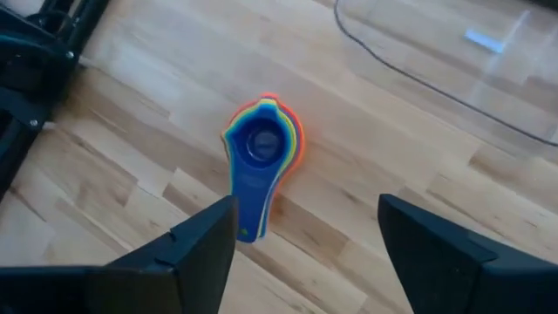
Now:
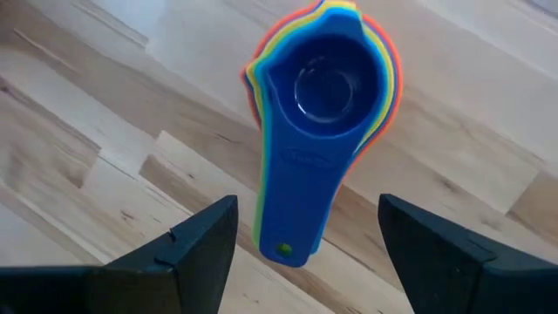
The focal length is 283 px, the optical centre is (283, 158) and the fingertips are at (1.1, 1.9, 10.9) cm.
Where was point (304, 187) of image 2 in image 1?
[251, 196]
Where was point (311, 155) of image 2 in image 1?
[254, 178]
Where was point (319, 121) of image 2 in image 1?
[259, 160]
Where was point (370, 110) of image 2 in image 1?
[283, 154]
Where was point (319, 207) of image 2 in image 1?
[259, 208]
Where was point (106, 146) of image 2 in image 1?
[142, 179]
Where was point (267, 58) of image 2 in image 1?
[231, 128]
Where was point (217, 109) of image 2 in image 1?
[211, 154]
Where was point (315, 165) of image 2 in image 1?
[256, 184]
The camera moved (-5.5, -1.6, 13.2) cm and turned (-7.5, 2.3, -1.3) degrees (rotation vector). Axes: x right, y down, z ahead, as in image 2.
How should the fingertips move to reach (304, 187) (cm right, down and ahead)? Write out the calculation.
Match in image 1: (251, 196)
Lens distortion: small
Corrected for the turn = (251, 196) rotated by (7.5, -2.3, 1.3) degrees = (239, 158)
Parallax in x = 239 - 304 = -65 px
Pixels from centre = 239 - 283 = -44 px
Depth = (focal length * move right - pixels from centre * move ahead) / parallax = (283 * (-5.5) - (-44) * 13.2) / (-65) = (-1556.5 - (-580.8)) / (-65) = -975.7 / (-65) = 15.0 cm
Right of the camera = (x - centre x) * depth / focal length = (304 - 283) * 15.0 / 283 = 1.1 cm
Down from the camera = (y - centre y) * depth / focal length = (187 - 158) * 15.0 / 283 = 1.5 cm
From the fingertips = (right, down, depth) - fingertips = (1.1, 1.5, 15.0) - (1.1, 1.9, 10.9) = (0.0, -0.4, 4.1) cm
Between the fingers? no
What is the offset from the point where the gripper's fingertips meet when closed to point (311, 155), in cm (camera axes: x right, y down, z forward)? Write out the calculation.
Match in image 1: (254, 178)
Lens distortion: small
Corrected for the turn = (254, 178) rotated by (7.5, -2.3, 1.3) degrees = (242, 140)
Parallax in x = 242 - 311 = -69 px
Pixels from centre = 242 - 283 = -41 px
Depth = (focal length * move right - pixels from centre * move ahead) / parallax = (283 * (-5.5) - (-41) * 13.2) / (-69) = (-1556.5 - (-541.2)) / (-69) = -1015.3 / (-69) = 14.7 cm
Right of the camera = (x - centre x) * depth / focal length = (311 - 283) * 14.7 / 283 = 1.5 cm
Down from the camera = (y - centre y) * depth / focal length = (155 - 158) * 14.7 / 283 = -0.2 cm
From the fingertips = (right, down, depth) - fingertips = (1.5, -0.2, 14.7) - (1.1, 1.9, 10.9) = (0.4, -2.1, 3.8) cm
Between the fingers? no
